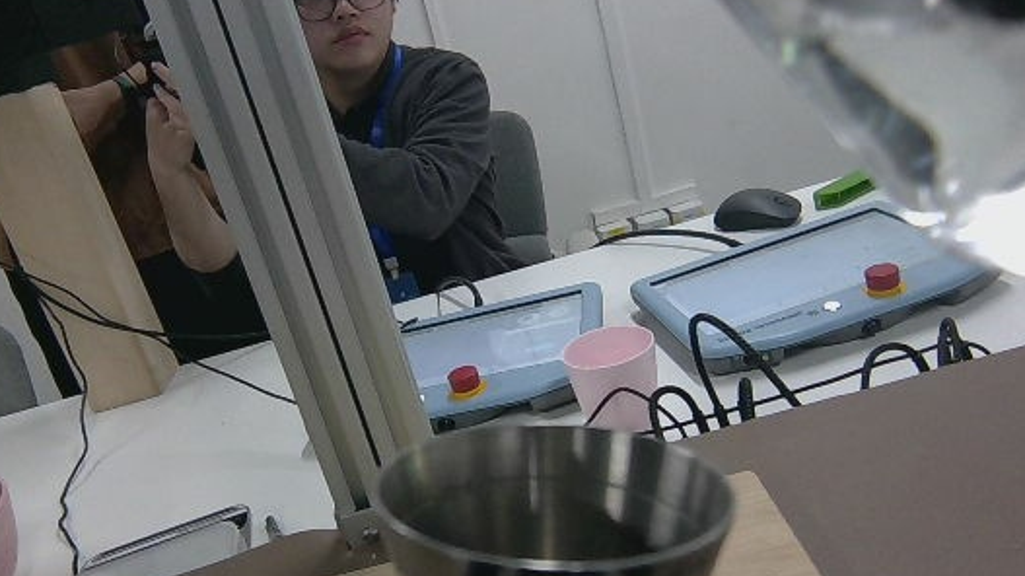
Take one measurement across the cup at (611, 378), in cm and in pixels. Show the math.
Real span ≈ 6.7 cm
Opposite edges: (570, 378), (656, 378)
Apparent span = 656 − 570 = 86 px
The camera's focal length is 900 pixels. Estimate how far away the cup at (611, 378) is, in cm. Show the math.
Depth = focal length × real span ÷ apparent span = 900 × 6.7 ÷ 86 = 70.1 cm
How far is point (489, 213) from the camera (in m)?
1.31
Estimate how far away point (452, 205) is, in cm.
121.0
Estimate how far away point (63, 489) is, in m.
0.97
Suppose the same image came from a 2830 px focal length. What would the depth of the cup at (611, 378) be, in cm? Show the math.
Depth = focal length × real span ÷ apparent span = 2830 × 6.7 ÷ 86 = 220.5 cm
